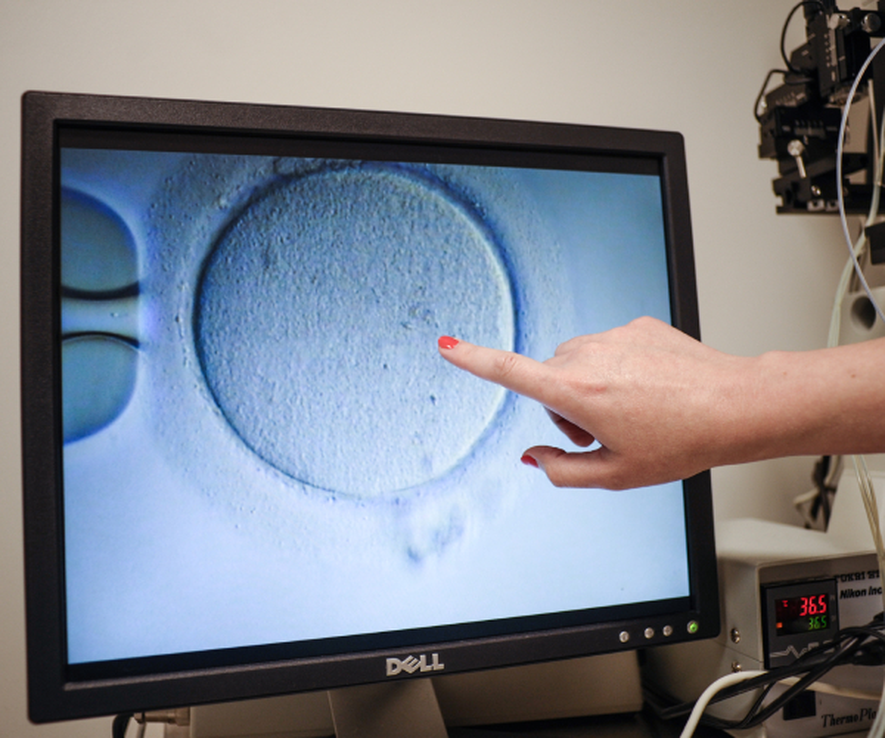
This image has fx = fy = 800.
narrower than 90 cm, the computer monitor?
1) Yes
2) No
1)
